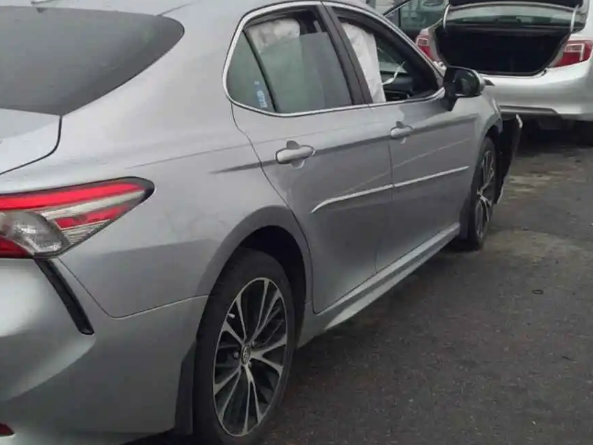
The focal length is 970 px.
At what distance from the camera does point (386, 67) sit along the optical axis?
194 inches

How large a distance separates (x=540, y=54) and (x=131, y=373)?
7.63 meters

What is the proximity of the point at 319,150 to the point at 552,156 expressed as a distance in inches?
260

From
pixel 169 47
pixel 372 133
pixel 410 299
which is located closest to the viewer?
pixel 169 47

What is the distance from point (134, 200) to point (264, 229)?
0.71 metres

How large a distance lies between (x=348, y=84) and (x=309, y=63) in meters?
0.27

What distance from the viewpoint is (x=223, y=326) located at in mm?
3096

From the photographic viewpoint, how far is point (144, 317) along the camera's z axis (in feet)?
8.87

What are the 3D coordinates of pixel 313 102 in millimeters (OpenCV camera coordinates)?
(66, -477, 3863)

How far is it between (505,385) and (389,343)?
619mm

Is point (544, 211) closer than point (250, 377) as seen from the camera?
No

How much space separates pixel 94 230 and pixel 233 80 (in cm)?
103

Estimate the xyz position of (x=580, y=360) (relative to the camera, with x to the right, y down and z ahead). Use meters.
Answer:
(1.25, 0.61, 4.48)

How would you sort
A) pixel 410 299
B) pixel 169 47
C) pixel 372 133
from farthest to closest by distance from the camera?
1. pixel 410 299
2. pixel 372 133
3. pixel 169 47

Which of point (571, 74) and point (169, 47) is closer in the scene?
point (169, 47)

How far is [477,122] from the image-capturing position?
5481 millimetres

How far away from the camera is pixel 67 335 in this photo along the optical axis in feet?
8.19

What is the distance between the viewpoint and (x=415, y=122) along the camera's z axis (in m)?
4.58

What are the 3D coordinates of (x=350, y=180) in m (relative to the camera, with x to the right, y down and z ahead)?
(0.21, -0.17, 3.89)

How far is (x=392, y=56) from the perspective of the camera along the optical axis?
193 inches

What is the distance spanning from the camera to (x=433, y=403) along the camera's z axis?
394 centimetres

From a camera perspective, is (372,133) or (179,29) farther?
(372,133)

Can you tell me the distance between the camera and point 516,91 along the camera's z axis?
30.6 feet
